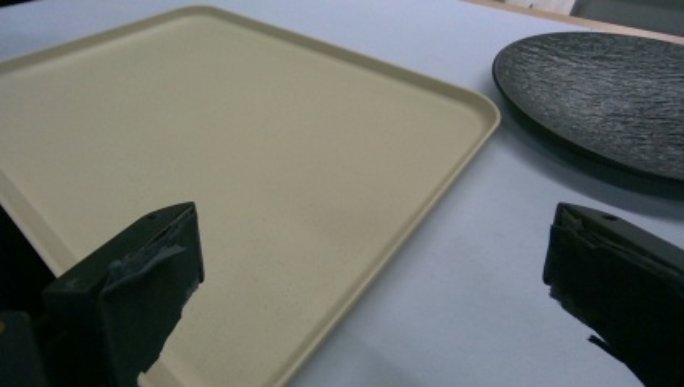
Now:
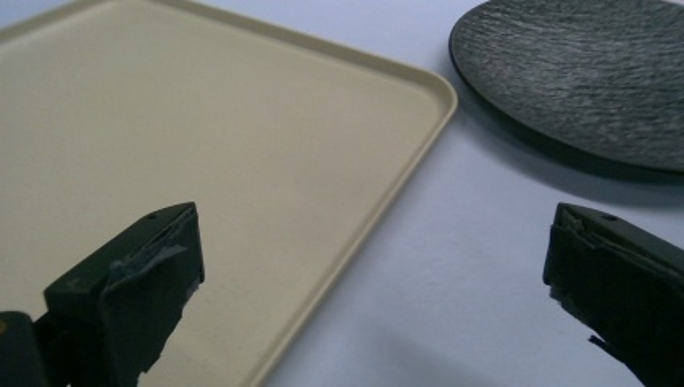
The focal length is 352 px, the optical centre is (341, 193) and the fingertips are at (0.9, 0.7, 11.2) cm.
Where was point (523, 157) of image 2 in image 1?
[558, 169]
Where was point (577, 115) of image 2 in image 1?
[611, 137]
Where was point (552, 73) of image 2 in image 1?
[586, 101]
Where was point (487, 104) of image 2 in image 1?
[530, 120]
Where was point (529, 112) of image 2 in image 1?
[567, 130]
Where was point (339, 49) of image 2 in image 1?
[392, 68]
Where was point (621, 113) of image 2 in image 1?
[652, 139]
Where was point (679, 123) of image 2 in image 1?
out of view
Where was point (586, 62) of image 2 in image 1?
[617, 94]
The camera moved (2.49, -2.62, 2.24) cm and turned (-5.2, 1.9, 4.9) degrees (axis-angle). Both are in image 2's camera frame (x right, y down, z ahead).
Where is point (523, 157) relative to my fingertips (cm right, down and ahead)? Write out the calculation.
In image 1: (558, 169)
Lens distortion: small
Corrected for the turn = (558, 169) rotated by (5.2, -1.9, -4.9) degrees = (541, 120)
Shift in y = 120 - 157 = -37 px
Pixels from centre = 120 - 193 = -73 px
Depth = (focal length * move down - pixels from centre * move ahead) / shift = (352 * (-2.62) - (-73) * 2.24) / (-37) = (-922.24 - (-163.52)) / (-37) = -758.72 / (-37) = 20.5 cm
Right of the camera = (x - centre x) * depth / focal length = (523 - 341) * 20.5 / 352 = 10.6 cm
Down from the camera = (y - centre y) * depth / focal length = (157 - 193) * 20.5 / 352 = -2.1 cm
Offset = (right, down, depth) - fingertips = (10.6, -2.1, 20.5) - (0.9, 0.7, 11.2) = (9.7, -2.8, 9.3) cm
Would closing now pinch that exact spot? no
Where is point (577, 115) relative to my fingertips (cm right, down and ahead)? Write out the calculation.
In image 1: (611, 137)
Lens distortion: small
Corrected for the turn = (611, 137) rotated by (5.2, -1.9, -4.9) degrees = (591, 83)
Shift in y = 83 - 115 = -32 px
Pixels from centre = 83 - 193 = -110 px
Depth = (focal length * move down - pixels from centre * move ahead) / shift = (352 * (-2.62) - (-110) * 2.24) / (-32) = (-922.24 - (-246.4)) / (-32) = -675.84 / (-32) = 21.1 cm
Right of the camera: about 14.3 cm
Down from the camera: about -4.7 cm
Offset = (right, down, depth) - fingertips = (14.3, -4.7, 21.1) - (0.9, 0.7, 11.2) = (13.4, -5.4, 9.9) cm
Would closing now pinch that exact spot? no
